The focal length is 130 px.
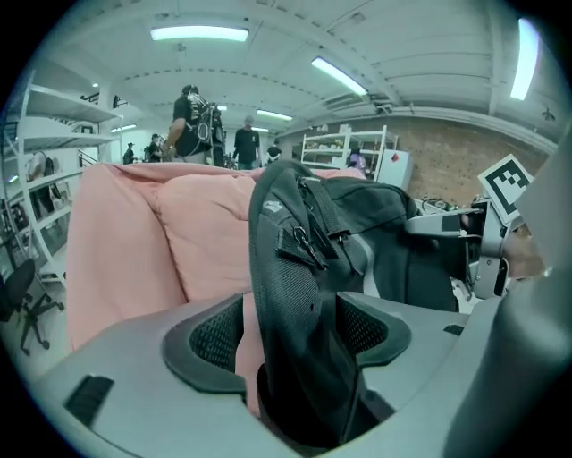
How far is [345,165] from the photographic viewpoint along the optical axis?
310.5cm

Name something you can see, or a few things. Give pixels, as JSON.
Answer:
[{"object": "black mesh shoulder strap", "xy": [295, 268]}]

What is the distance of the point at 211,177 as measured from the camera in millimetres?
207

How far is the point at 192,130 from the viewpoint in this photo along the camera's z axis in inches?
34.61

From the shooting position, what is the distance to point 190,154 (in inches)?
37.77

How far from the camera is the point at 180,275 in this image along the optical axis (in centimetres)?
17.1
